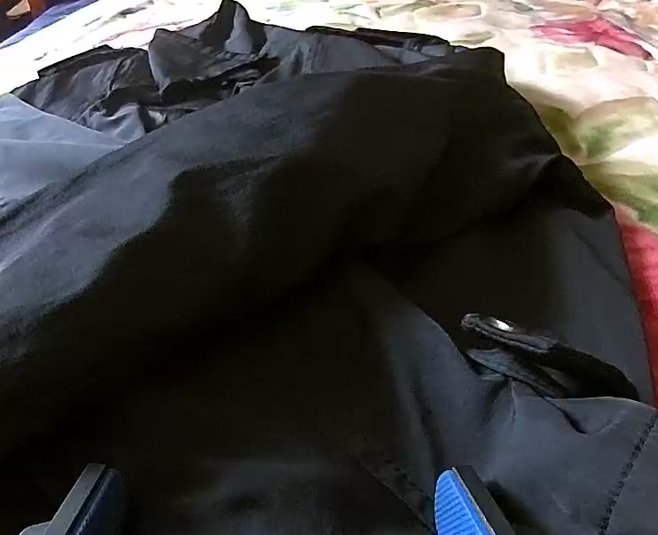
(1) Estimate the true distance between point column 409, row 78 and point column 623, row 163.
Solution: 12.7 centimeters
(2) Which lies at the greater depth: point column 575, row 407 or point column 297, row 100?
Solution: point column 297, row 100
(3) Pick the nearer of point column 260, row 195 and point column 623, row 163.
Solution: point column 260, row 195
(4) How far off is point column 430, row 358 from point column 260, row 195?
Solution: 5.6 centimeters
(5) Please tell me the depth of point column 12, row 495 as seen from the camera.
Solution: 10.6 centimeters
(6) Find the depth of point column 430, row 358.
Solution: 12.8 centimeters
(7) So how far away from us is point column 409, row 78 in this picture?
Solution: 18.0 centimeters
